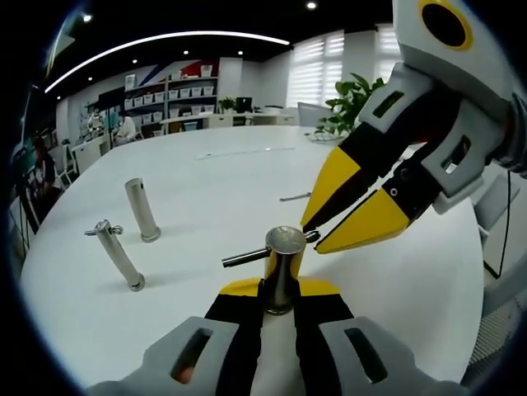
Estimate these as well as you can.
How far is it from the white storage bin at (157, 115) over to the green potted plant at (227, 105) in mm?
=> 2375
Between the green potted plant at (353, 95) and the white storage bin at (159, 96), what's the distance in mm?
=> 4789
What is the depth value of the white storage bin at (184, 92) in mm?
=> 3481
